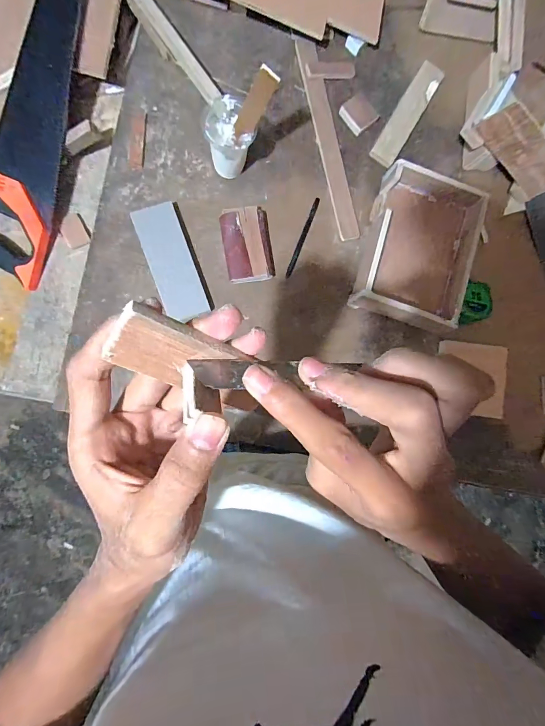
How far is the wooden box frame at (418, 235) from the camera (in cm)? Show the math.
Edge pixels: (439, 173), (401, 321)
Real size across the line of sight ≈ 22.1 cm
Size in pixels = √((439 - 401)² + (321 - 173)²) = 153 px
Focal length ≈ 360 px
Distance from the camera = focal length · real size / size in pixels = 360 · 22.1 / 153 = 52.0 cm
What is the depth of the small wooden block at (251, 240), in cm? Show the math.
Edge pixels: (241, 207), (252, 281)
Real size across the line of sight ≈ 11.4 cm
Size in pixels = √((252 - 241)² + (281 - 207)²) = 75 px
Distance from the camera = focal length · real size / size in pixels = 360 · 11.4 / 75 = 54.7 cm
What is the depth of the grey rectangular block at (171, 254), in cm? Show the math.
Edge pixels: (151, 206), (192, 319)
Real size across the line of sight ≈ 17.6 cm
Size in pixels = √((192 - 151)² + (319 - 206)²) = 120 px
Distance from the camera = focal length · real size / size in pixels = 360 · 17.6 / 120 = 52.8 cm
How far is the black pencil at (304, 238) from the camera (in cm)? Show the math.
Edge pixels: (318, 197), (286, 279)
Real size across the line of sight ≈ 13.8 cm
Size in pixels = √((318 - 286)² + (279 - 197)²) = 88 px
Distance from the camera = focal length · real size / size in pixels = 360 · 13.8 / 88 = 56.5 cm
